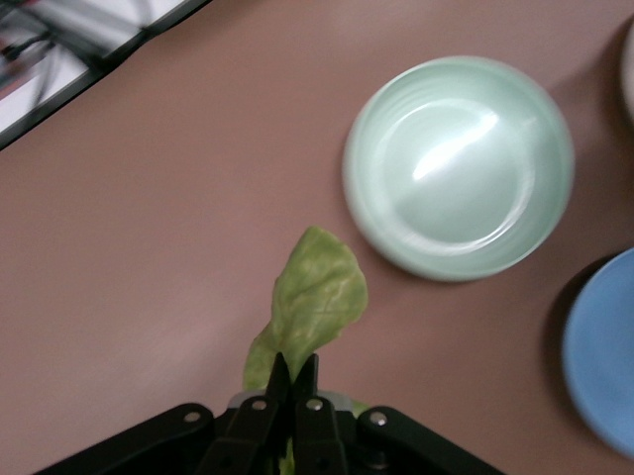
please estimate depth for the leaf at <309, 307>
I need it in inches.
5.9 inches
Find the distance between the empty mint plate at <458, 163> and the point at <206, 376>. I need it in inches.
12.1 inches
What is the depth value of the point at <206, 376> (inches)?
14.2 inches
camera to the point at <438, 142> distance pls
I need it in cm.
35.5 centimeters
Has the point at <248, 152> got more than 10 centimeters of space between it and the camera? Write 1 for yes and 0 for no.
1
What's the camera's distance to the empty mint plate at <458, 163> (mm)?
354 millimeters
